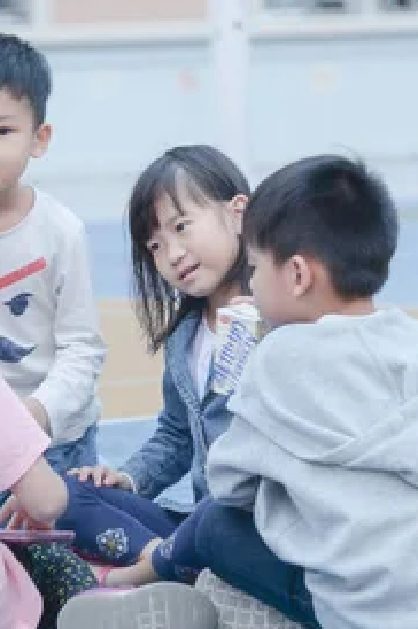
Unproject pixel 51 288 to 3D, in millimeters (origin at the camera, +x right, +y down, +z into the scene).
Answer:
(-358, -60, 6511)

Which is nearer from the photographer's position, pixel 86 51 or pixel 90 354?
pixel 90 354

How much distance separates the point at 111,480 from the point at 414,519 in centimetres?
111

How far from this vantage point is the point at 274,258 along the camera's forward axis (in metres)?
5.40

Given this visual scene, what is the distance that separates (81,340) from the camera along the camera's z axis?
6483 mm

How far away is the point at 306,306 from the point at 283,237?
14 centimetres

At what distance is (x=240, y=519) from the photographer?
5.52 metres

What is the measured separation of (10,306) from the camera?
256 inches

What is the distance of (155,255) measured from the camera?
20.3ft

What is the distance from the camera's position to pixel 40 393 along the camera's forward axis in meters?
6.34

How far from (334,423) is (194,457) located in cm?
110

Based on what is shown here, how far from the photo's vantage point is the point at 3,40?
6.46 metres

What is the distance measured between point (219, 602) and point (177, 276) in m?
0.78

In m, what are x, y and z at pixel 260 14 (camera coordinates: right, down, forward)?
(0.88, -5.11, 48.80)

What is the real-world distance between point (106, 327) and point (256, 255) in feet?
28.1

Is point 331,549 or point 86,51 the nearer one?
point 331,549

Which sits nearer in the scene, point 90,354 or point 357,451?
point 357,451

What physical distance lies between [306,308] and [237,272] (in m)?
0.73

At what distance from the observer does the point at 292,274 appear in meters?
5.39

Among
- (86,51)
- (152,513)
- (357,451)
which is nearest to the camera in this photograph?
(357,451)

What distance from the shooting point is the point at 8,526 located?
6.08 m

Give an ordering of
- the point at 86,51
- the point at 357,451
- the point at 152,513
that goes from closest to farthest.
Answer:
the point at 357,451 < the point at 152,513 < the point at 86,51

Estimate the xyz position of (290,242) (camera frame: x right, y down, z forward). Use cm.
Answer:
(15, -14, 537)
